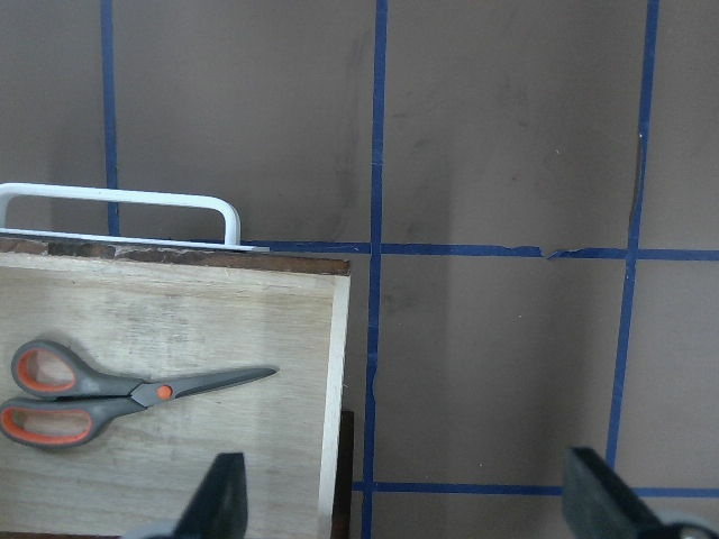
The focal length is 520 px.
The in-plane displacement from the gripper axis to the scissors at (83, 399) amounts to 20.9 cm to the left and 5.2 cm down.
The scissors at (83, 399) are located 29.7 cm from the end effector's fingertips.
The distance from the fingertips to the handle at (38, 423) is 32.4 cm.
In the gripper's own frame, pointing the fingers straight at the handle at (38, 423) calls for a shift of 24.2 cm to the left and 7.0 cm down.
